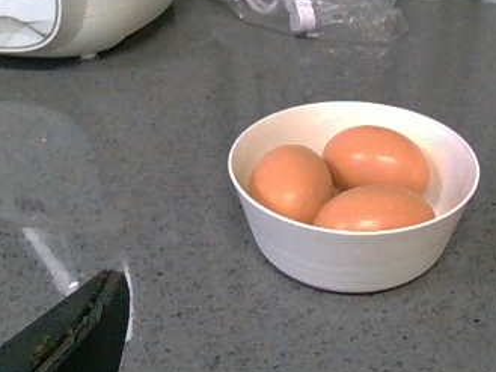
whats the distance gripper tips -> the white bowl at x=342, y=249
~5.6 in
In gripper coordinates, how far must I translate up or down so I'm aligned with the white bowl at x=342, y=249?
3.3 in down
